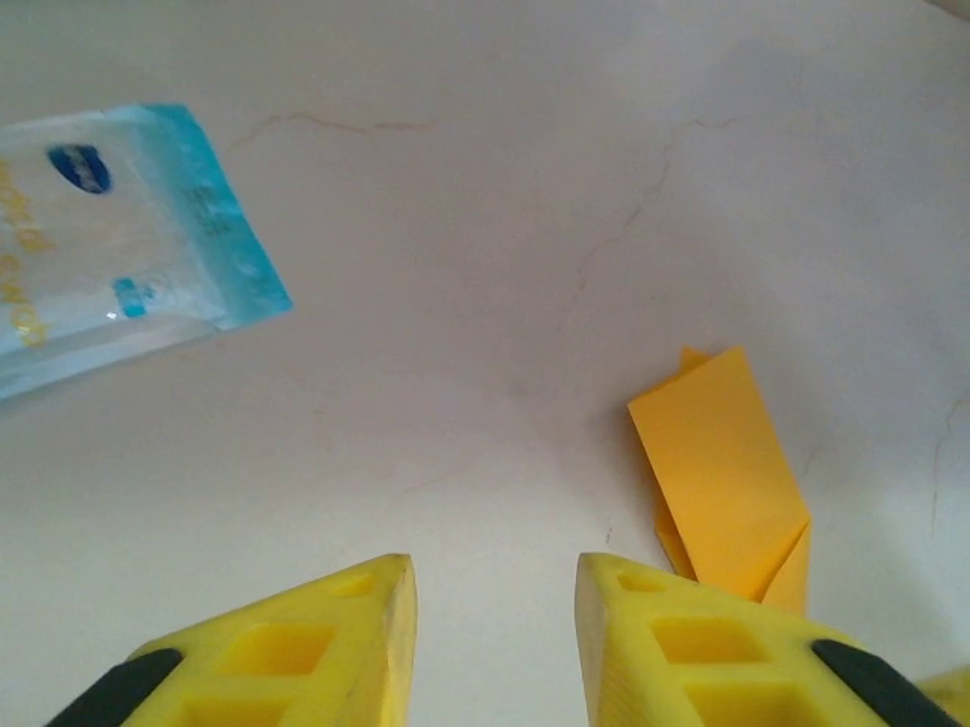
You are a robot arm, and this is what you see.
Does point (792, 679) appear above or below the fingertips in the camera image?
below
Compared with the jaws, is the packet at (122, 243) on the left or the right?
left
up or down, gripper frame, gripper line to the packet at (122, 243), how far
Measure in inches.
up 0.8
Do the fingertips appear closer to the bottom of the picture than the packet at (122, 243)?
yes
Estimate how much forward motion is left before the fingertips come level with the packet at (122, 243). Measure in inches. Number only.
5.1
